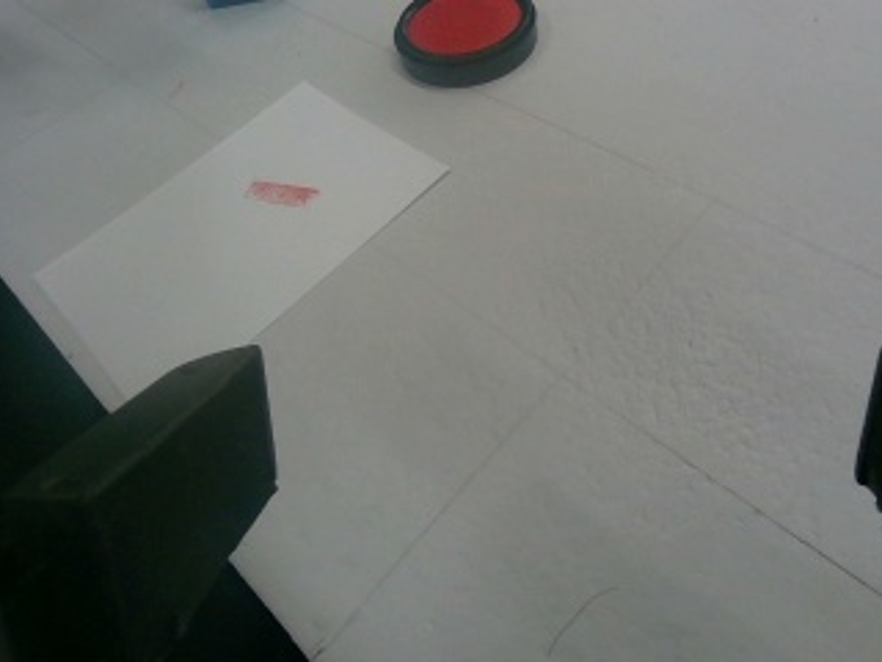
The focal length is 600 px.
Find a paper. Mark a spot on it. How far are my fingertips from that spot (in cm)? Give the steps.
Where the fingertips would meet: pixel (556, 364), depth ≈ 11.2 cm
Paper: pixel (183, 279), depth ≈ 23.8 cm
Forward = object depth - fingertip depth = 23.8 - 11.2 = 12.6 cm
Right of the fingertips ≈ -13.9 cm
Down from the fingertips ≈ -2.6 cm
Distance = √(forward² + right² + down²) = √(12.6² + (-13.9)² + (-2.6)²) = 18.9 cm
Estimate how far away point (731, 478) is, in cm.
17.0
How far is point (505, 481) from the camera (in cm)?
17.9
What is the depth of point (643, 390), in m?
0.188
